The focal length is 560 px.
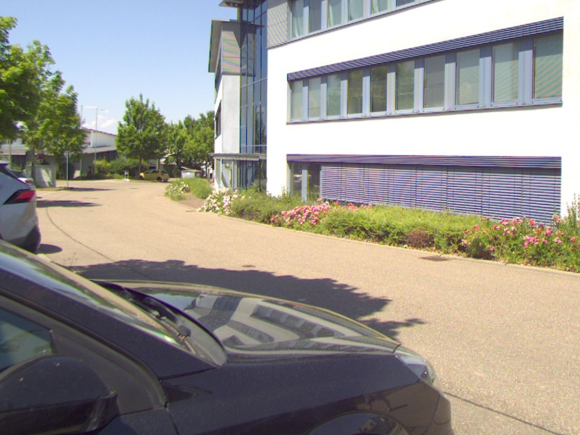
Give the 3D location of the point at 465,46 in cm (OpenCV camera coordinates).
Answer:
(498, -463, 1535)

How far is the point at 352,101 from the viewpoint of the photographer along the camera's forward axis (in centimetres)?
2022

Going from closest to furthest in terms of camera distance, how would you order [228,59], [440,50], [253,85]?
1. [440,50]
2. [253,85]
3. [228,59]

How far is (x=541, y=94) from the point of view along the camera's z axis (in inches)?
536

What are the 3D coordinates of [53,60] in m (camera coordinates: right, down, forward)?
(-16.32, -10.50, 39.18)

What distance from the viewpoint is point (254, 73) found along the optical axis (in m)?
29.4

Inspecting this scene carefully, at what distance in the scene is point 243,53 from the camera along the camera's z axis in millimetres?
31806

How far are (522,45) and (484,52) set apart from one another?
1.23 meters

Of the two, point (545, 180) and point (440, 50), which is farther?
point (440, 50)

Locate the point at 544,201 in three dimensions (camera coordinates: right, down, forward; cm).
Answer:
(629, -39, 1365)

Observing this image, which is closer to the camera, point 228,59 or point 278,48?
point 278,48

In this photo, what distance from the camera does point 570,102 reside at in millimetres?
12763

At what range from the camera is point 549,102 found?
13208mm

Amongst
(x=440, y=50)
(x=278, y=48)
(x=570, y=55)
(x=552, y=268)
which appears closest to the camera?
(x=552, y=268)

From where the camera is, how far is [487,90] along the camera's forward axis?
14.9 meters

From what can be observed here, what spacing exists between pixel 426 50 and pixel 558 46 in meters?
4.18

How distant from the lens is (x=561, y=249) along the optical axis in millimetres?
9731

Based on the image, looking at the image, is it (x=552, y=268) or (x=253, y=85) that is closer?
(x=552, y=268)

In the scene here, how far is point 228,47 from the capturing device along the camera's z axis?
31541 millimetres

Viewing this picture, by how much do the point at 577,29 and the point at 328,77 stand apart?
32.7ft

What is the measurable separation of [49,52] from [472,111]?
108 feet

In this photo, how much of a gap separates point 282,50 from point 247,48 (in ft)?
25.4

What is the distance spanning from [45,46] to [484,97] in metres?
33.0
